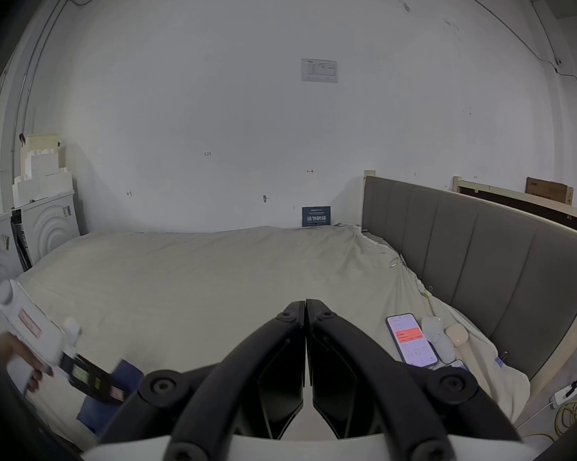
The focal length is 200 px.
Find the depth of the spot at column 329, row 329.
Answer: around 3.0 inches
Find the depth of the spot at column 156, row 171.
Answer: around 43.8 inches
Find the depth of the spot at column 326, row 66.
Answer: around 37.2 inches
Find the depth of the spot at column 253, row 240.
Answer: around 40.3 inches
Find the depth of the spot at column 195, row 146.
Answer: around 42.6 inches
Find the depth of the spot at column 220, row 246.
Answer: around 37.8 inches
